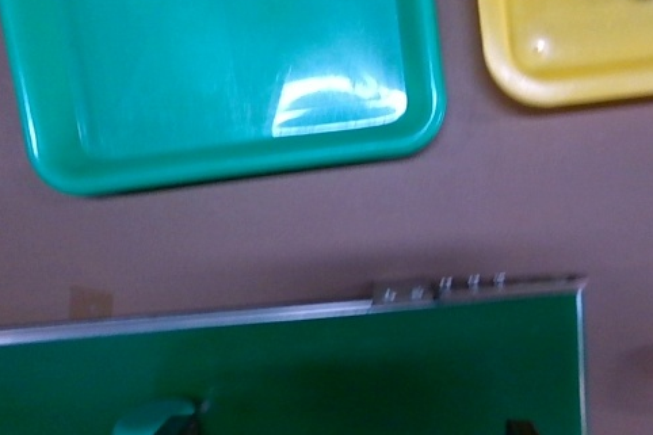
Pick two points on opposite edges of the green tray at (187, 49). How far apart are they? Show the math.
Physical size ≈ 25.1 cm
Edge pixels: (9, 58), (434, 12)
Apparent size = √((434 − 9)² + (58 − 12)²) = 427 px
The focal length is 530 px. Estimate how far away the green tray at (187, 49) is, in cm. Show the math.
Distance from the camera = focal length × physical size ÷ apparent size = 530 × 25.1 ÷ 427 = 31.2 cm
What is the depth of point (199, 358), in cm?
27.7
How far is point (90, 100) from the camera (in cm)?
33.1
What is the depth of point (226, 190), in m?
0.34
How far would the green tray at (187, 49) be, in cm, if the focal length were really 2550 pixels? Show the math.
Distance from the camera = focal length × physical size ÷ apparent size = 2550 × 25.1 ÷ 427 = 149.9 cm
